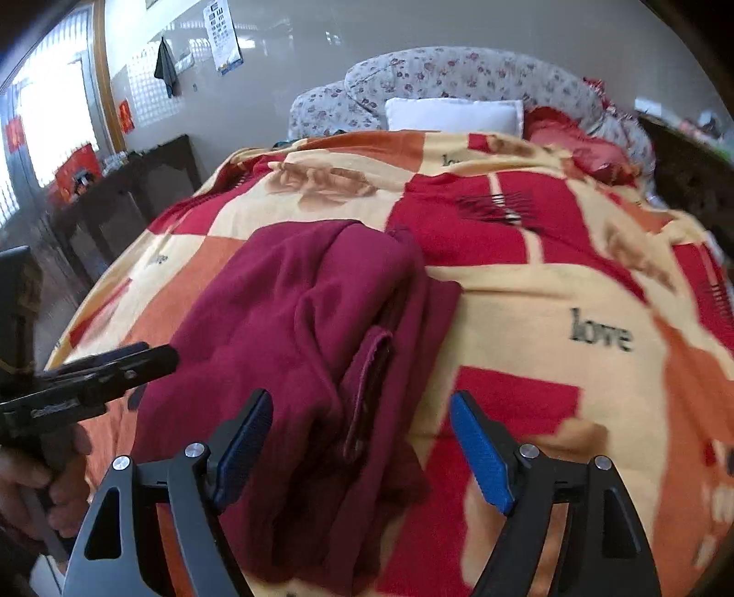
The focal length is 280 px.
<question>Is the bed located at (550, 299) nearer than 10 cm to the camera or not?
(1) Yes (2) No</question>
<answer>2</answer>
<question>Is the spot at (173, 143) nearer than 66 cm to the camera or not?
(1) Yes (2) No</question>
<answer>2</answer>
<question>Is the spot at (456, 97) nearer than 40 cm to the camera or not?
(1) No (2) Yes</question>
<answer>1</answer>
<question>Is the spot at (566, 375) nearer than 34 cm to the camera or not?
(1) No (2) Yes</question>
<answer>2</answer>
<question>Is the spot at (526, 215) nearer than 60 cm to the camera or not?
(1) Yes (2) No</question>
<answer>1</answer>
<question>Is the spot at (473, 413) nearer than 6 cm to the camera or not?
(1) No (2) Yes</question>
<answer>1</answer>
